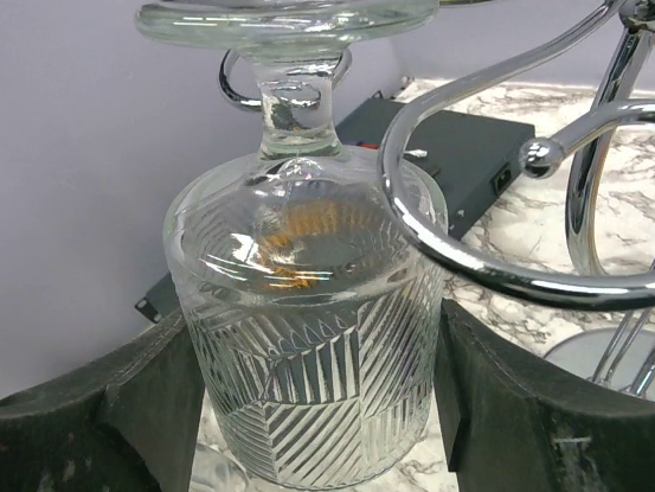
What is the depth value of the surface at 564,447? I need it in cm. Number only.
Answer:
6.3
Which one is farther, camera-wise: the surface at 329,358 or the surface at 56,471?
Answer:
surface at 329,358
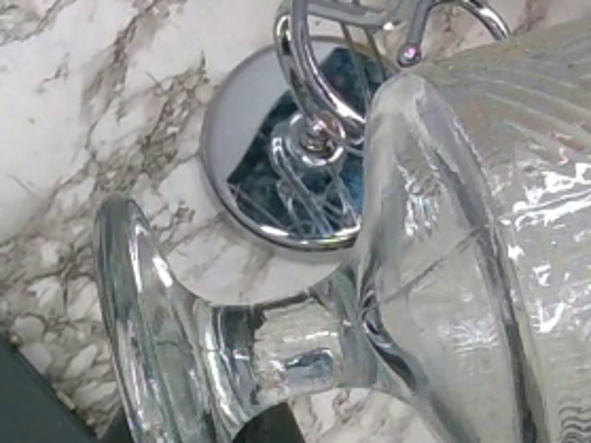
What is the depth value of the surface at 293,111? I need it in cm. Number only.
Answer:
53.2
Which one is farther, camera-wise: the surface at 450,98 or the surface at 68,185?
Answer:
surface at 68,185
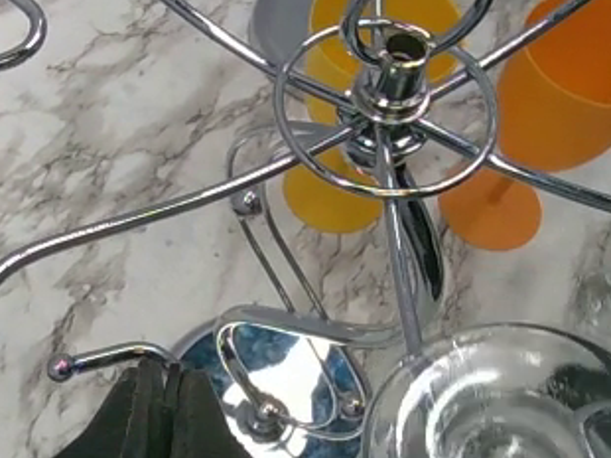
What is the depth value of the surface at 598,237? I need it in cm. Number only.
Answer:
58.9
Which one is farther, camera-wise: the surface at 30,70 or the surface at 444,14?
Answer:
surface at 30,70
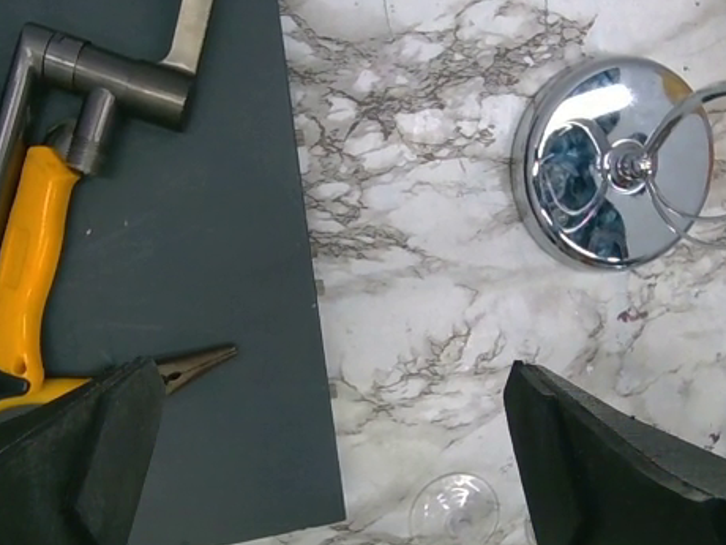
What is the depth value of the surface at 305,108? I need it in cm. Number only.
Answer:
39.5
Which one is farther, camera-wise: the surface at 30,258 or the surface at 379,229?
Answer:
surface at 379,229
